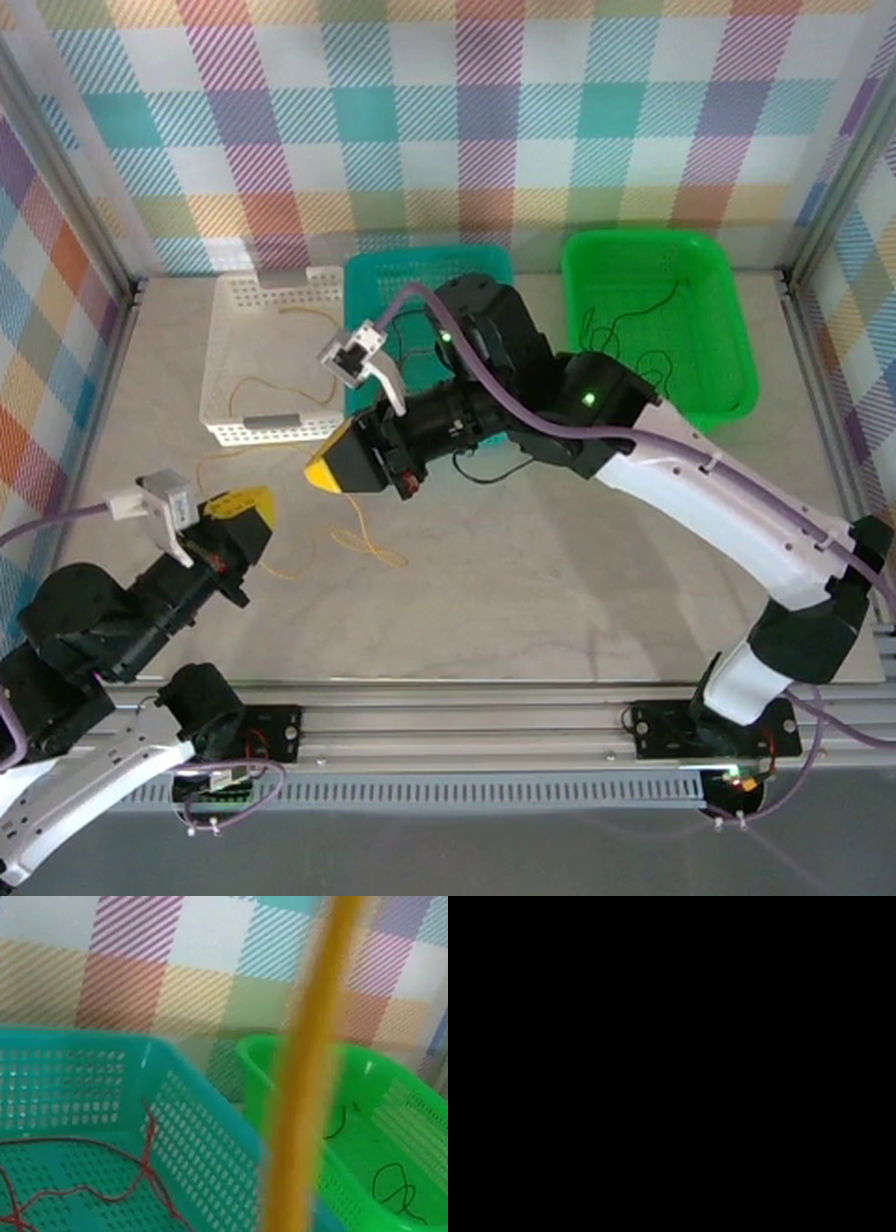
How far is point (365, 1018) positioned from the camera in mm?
941

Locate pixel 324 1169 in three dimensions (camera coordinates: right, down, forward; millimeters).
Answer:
(99, 103, 638)

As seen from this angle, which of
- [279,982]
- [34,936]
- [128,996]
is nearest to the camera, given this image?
[34,936]

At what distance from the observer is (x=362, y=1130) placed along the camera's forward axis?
0.898 metres

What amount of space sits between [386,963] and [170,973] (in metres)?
0.315

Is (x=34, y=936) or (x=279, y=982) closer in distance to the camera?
(x=34, y=936)

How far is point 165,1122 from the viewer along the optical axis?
2.263ft

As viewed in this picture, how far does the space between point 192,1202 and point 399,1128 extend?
355 mm

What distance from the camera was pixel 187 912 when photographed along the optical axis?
0.748m

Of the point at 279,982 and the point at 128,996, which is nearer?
the point at 128,996

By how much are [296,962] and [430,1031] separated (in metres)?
0.305

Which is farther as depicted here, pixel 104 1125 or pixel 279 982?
pixel 279 982

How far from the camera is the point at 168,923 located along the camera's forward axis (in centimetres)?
74.7

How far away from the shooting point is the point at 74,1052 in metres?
0.681

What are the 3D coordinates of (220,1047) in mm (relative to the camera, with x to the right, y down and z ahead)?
(-2, -19, 858)

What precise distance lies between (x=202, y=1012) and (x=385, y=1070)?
0.879 ft

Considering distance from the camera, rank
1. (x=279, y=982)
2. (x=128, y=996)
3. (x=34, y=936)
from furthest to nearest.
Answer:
(x=279, y=982) > (x=128, y=996) > (x=34, y=936)

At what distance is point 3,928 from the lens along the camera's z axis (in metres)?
0.680

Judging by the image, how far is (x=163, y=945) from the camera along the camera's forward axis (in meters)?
0.756

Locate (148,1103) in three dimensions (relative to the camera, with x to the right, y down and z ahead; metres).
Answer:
(-0.076, 0.042, 0.713)

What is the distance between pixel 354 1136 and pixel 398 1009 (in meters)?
0.219

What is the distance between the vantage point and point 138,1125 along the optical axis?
0.724 meters
